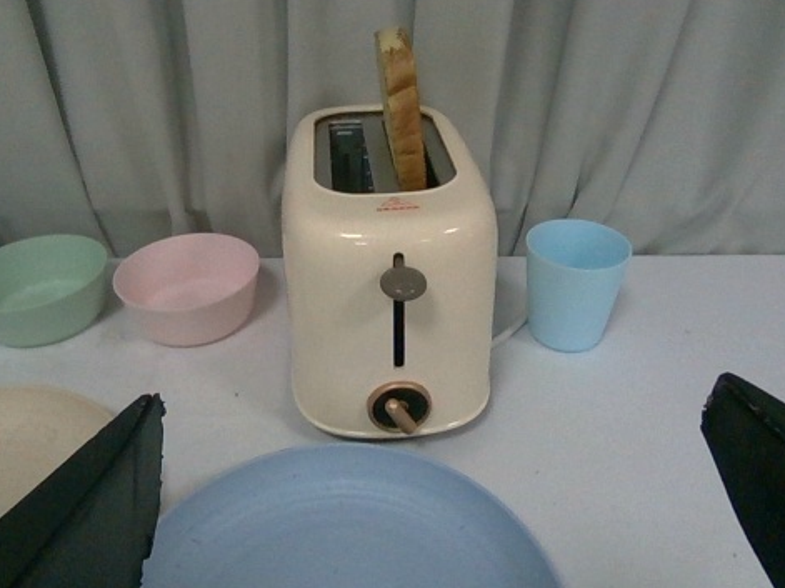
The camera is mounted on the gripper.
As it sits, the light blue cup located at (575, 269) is 3 inches tall.
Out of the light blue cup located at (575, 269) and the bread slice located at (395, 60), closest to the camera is the bread slice.
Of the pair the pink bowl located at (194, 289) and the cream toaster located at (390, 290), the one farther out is the pink bowl.
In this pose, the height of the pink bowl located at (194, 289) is 2 inches.
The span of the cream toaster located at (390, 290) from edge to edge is 5 inches.
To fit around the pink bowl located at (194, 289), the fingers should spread 4 inches.
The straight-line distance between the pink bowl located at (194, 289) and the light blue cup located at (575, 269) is 13 inches.
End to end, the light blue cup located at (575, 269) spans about 4 inches.
